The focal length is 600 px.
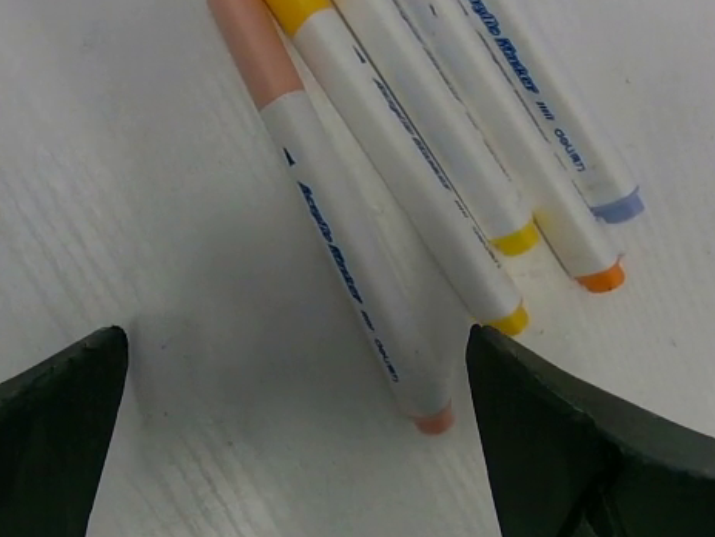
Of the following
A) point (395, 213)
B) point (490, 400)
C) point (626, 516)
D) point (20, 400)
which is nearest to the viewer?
point (626, 516)

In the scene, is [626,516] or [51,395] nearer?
[626,516]

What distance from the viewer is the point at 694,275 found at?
163 millimetres

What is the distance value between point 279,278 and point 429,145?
5.1cm

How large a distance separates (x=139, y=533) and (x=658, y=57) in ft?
0.61

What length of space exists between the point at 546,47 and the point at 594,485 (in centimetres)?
10.6

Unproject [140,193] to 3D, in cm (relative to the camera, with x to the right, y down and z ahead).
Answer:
(-5.5, -1.9, 15.0)

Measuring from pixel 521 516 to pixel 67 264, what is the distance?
4.74 inches

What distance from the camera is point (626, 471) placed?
76 millimetres

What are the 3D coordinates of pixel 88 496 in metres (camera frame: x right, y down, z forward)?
(-0.056, 0.047, 0.123)

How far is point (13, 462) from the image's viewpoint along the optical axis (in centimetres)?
9.2

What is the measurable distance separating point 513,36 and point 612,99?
3.3cm

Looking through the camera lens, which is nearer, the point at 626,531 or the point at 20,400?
the point at 626,531

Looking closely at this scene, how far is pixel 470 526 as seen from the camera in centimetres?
16.6

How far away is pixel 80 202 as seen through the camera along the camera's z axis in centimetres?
14.9

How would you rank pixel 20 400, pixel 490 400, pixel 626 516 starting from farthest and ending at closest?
pixel 490 400, pixel 20 400, pixel 626 516

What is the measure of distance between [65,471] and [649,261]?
147 millimetres

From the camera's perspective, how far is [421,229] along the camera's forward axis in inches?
6.05

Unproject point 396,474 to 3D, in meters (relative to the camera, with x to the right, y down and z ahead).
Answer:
(0.010, 0.055, 0.163)

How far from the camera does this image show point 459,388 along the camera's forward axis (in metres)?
0.16

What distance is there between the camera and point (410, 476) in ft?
0.54

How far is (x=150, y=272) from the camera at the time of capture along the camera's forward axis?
0.15 metres

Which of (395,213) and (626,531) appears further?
(395,213)
